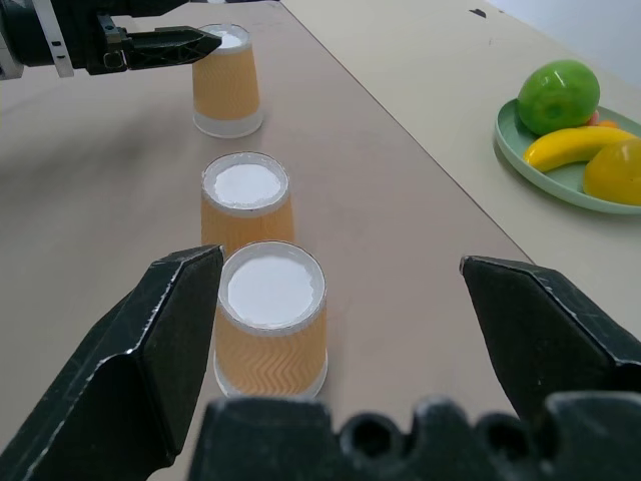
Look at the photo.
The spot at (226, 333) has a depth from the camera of 7.7 in.
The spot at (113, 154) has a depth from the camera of 14.5 in.
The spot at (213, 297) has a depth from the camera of 3.8 in.
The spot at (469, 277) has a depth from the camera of 3.9 in.
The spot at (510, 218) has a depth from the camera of 14.0 in.
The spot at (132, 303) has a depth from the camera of 2.6 in.
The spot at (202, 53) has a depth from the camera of 12.8 in.
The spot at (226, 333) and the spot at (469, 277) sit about 5.2 in from each other.
